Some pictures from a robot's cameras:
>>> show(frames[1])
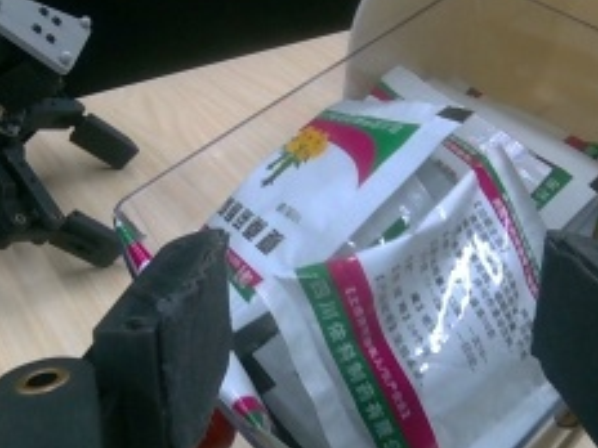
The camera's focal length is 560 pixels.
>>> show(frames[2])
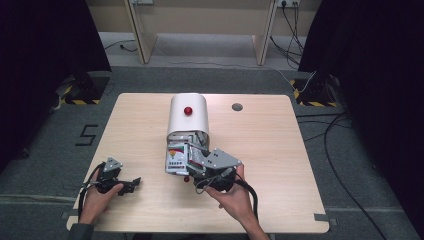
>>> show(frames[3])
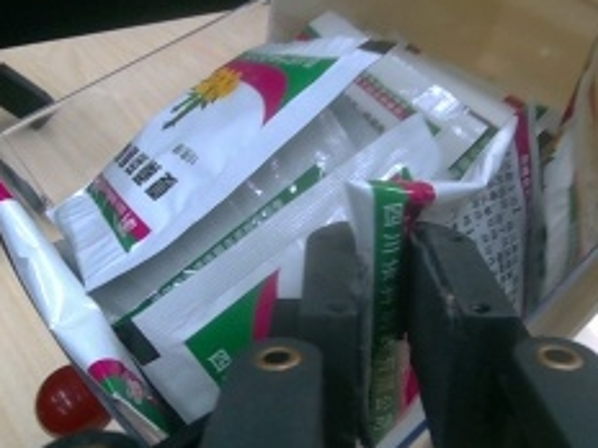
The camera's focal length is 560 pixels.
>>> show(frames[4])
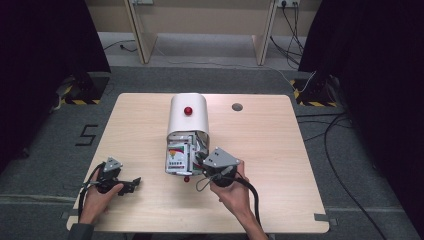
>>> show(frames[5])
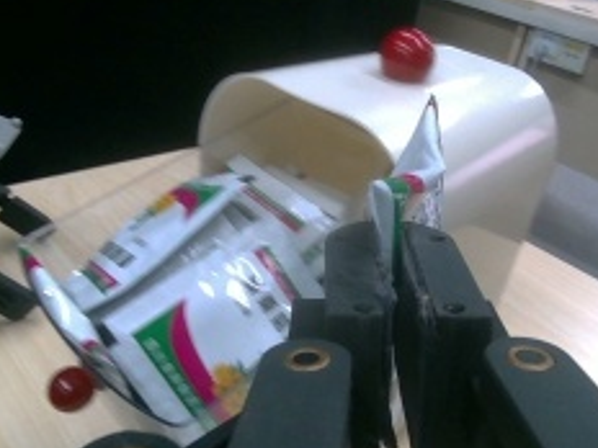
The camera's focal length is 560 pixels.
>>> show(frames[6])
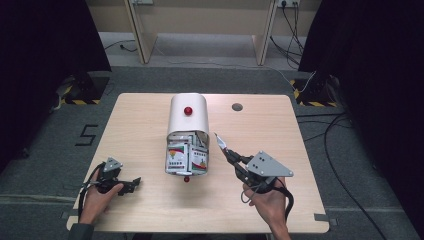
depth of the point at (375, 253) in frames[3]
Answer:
0.092 metres
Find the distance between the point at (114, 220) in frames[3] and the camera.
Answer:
0.133 metres
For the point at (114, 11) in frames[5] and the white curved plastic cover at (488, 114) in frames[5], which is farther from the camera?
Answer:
the point at (114, 11) in frames[5]
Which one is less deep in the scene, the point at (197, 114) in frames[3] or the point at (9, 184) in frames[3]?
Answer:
the point at (9, 184) in frames[3]
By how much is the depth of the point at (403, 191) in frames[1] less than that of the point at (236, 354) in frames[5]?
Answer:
0.070 metres
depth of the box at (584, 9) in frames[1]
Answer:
0.185 metres
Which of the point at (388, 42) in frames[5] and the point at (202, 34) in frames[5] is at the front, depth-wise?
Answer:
the point at (388, 42) in frames[5]
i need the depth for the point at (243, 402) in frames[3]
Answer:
0.060 metres
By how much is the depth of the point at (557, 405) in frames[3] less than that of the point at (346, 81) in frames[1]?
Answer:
0.137 metres
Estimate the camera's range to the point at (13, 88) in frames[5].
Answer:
0.827 metres
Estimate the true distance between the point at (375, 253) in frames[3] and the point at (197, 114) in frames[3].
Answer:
0.076 metres
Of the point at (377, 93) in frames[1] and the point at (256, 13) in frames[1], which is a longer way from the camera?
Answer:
the point at (256, 13) in frames[1]
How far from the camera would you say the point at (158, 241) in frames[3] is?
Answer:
0.115 metres
